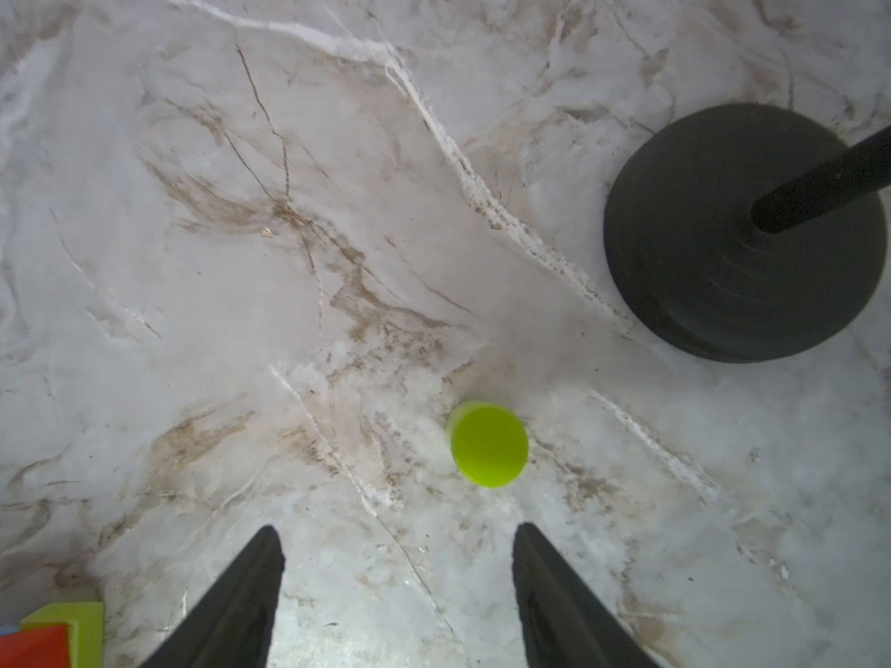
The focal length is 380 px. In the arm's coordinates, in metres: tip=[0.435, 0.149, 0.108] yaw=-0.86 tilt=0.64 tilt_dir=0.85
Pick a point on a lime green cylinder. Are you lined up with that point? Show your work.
Lime green cylinder: at (489, 445)
Spot straight below the gripper: (412, 473)
Offset right in the picture ≈ 0.032 m
Offset up in the picture ≈ 0.017 m
Picture right, in the arm's axes = (cos(yaw), sin(yaw)) = (cos(-0.86), sin(-0.86)) = (0.652, -0.758)
Picture up, in the arm's axes = (-sin(yaw), cos(yaw)) = (0.758, 0.652)
Move = offset right * picture right + offset up * picture up = 0.032 * (0.652, -0.758) + 0.017 * (0.758, 0.652) = (0.034, -0.013) m
New position = tip + move = (0.435, 0.149) + (0.034, -0.013) = (0.469, 0.136) m
Length of the move = sqrt(0.034^2 + (-0.013)^2) = 0.036 m
Lined up (within 0.02 m)? 0.036 >= 0.02, so no
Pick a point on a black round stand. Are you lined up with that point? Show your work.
Black round stand: at (740, 243)
Spot straight below the gripper: (412, 473)
Offset right in the picture ≈ 0.146 m
Offset up in the picture ≈ 0.096 m
Picture right, in the arm's axes = (cos(yaw), sin(yaw)) = (cos(-0.86), sin(-0.86)) = (0.652, -0.758)
Picture up, in the arm's axes = (-sin(yaw), cos(yaw)) = (0.758, 0.652)
Move = offset right * picture right + offset up * picture up = 0.146 * (0.652, -0.758) + 0.096 * (0.758, 0.652) = (0.168, -0.048) m
New position = tip + move = (0.435, 0.149) + (0.168, -0.048) = (0.603, 0.101) m
Length of the move = sqrt(0.168^2 + (-0.048)^2) = 0.175 m
Lined up (within 0.02 m)? 0.175 >= 0.02, so no
